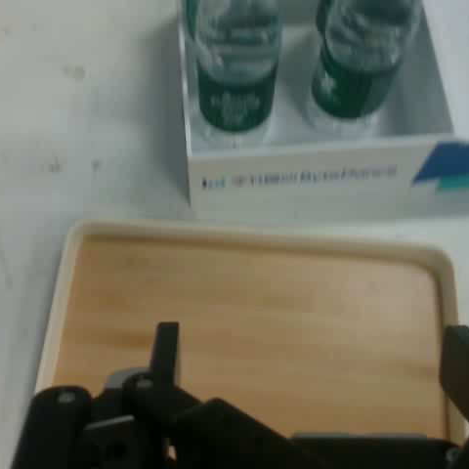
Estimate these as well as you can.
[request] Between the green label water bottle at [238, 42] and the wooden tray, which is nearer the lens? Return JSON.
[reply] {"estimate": "green label water bottle"}
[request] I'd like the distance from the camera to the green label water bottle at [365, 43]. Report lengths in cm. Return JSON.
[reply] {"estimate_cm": 40.3}
